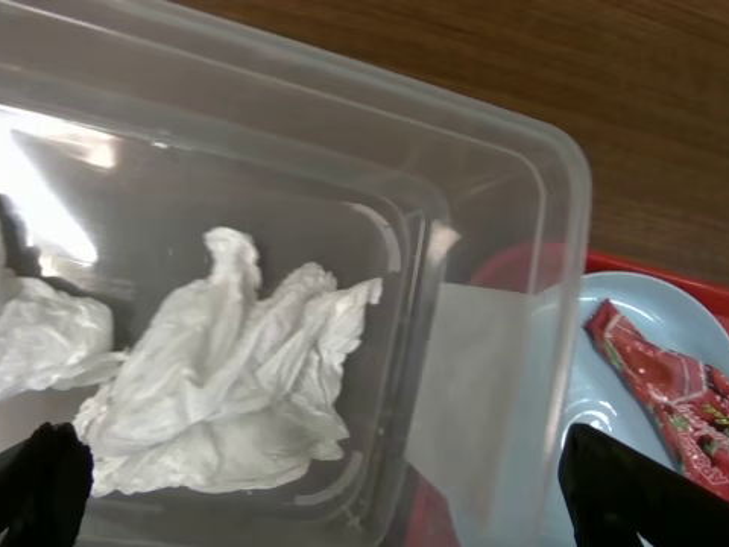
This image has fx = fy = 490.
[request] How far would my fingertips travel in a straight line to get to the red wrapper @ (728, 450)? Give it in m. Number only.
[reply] 0.285
